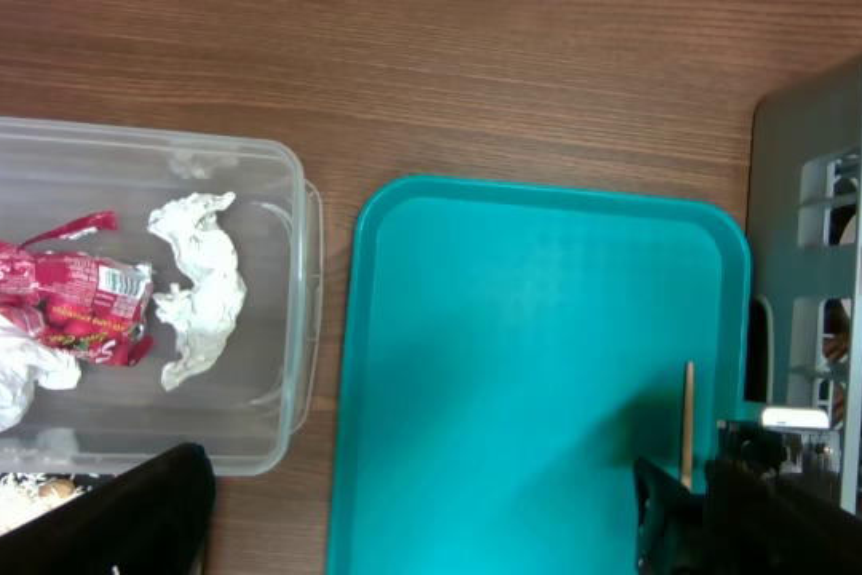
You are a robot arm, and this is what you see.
Relative to the gripper, is the bare teal tray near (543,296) on the left? Answer: no
How far do the fingertips need to slide left or right to match up with the red shiny snack wrapper? Answer: left by 26 centimeters
What's the along-axis gap between the gripper tips and the red shiny snack wrapper? Answer: 24 centimeters
